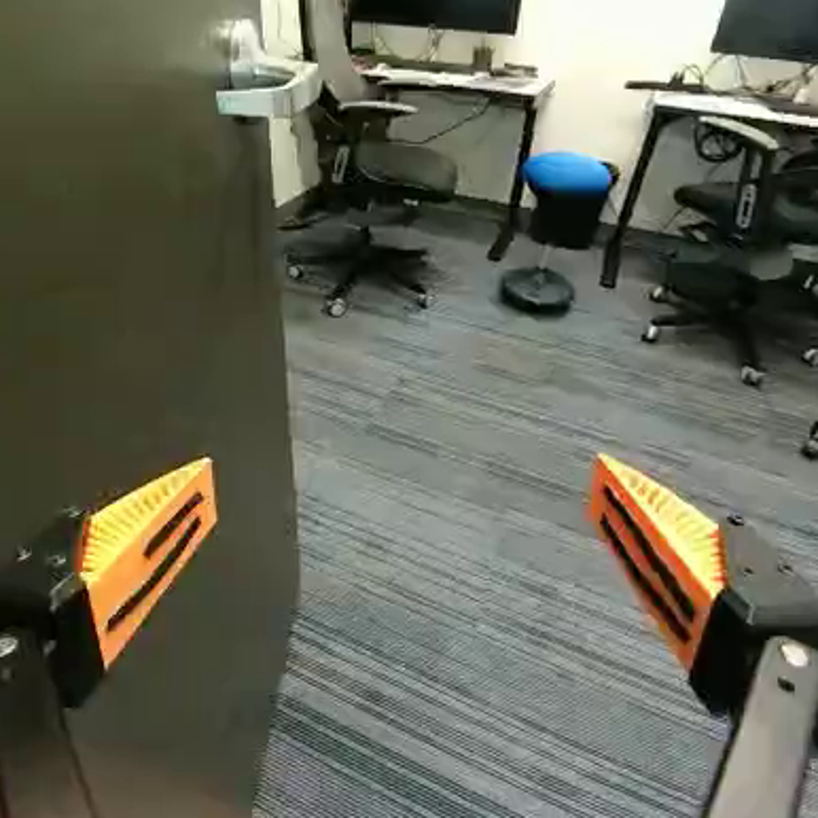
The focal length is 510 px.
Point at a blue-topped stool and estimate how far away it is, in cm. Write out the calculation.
Pixel: (571, 185)
Endpoints: (521, 307), (577, 154)
Apparent size = √((577 - 521)² + (307 - 154)²) = 163 px
True size ≈ 59.8 cm
Depth = focal length × true size / apparent size = 510 × 59.8 / 163 = 187.1 cm
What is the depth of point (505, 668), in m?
0.990
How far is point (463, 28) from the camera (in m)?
2.356
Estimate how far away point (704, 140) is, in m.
2.263
